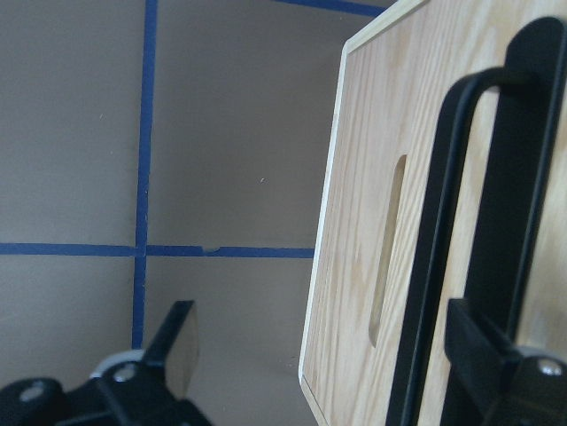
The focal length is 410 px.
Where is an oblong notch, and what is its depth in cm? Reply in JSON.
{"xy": [388, 248], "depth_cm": 25.8}
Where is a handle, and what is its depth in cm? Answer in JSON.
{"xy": [496, 177], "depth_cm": 15.4}
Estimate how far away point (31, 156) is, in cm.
34.6
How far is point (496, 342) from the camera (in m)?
0.114
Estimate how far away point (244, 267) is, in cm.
39.8
